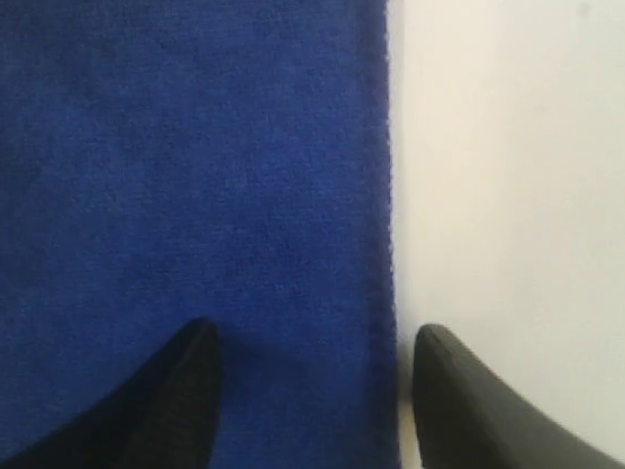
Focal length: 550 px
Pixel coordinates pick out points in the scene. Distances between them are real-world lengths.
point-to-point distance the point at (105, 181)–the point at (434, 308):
0.077 metres
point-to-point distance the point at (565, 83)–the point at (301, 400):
0.091 metres
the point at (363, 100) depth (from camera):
0.119 metres
